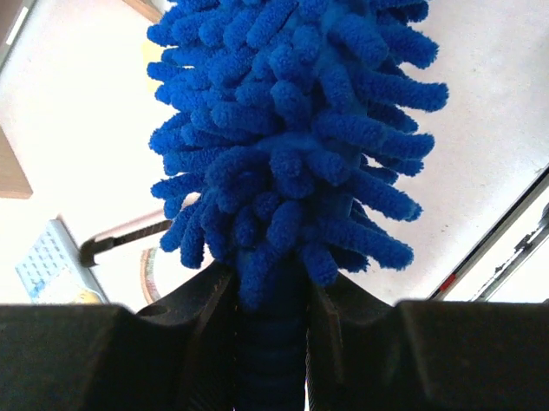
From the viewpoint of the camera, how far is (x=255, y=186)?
9.8cm

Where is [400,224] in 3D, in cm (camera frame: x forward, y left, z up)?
(23.0, -8.5, -1.3)

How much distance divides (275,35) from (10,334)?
9.1 cm

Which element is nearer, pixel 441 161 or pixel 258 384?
pixel 258 384

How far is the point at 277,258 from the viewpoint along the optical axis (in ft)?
0.33

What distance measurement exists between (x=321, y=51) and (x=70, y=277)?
34.7cm

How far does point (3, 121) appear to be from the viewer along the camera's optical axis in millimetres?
428

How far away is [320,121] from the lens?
94 mm

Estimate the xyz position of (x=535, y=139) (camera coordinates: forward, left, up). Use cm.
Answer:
(20.1, -15.6, 4.0)

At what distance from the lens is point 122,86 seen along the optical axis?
34.5 centimetres

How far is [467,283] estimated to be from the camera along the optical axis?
0.21 m

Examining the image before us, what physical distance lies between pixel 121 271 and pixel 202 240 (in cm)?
25.3

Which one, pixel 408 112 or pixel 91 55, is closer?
pixel 408 112

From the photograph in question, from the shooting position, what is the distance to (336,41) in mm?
93

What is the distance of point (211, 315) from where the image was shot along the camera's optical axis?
0.07m

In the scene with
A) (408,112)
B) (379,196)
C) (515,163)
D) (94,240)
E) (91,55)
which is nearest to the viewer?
(379,196)

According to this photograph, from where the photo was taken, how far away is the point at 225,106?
93 millimetres

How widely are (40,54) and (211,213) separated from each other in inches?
17.32

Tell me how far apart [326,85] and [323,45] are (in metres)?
0.01

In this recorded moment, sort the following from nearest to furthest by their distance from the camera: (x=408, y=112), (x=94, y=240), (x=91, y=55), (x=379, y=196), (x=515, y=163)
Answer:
1. (x=379, y=196)
2. (x=515, y=163)
3. (x=408, y=112)
4. (x=94, y=240)
5. (x=91, y=55)

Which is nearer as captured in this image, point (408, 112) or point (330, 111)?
point (330, 111)

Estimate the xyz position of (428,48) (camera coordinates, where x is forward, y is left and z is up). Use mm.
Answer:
(95, -44, 44)

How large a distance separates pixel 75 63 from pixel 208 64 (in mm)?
359
